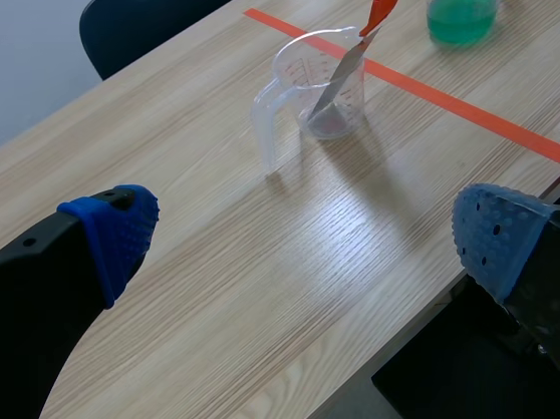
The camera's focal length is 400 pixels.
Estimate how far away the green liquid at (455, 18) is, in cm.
43.6
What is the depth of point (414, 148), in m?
0.391
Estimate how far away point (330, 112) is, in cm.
39.2
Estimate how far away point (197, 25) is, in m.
0.683
